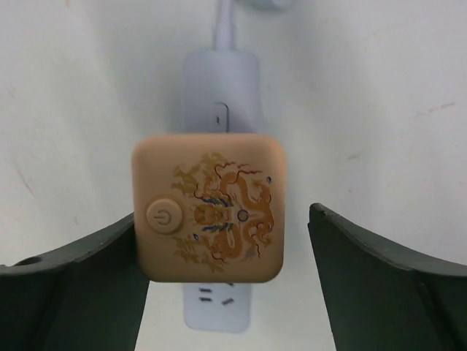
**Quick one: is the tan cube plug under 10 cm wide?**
yes

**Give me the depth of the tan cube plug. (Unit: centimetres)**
10.5

